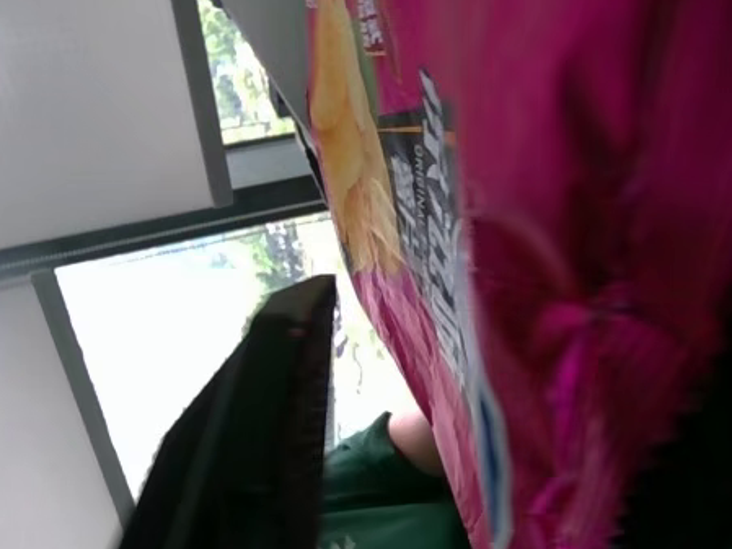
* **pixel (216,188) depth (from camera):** 0.937m
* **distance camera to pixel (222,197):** 0.947m
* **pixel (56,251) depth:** 0.899m
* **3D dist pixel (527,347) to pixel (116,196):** 0.918m
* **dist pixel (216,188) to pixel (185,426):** 0.899m
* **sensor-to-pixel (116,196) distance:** 0.900m
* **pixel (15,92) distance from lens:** 0.786m
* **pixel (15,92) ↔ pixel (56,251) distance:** 0.223m
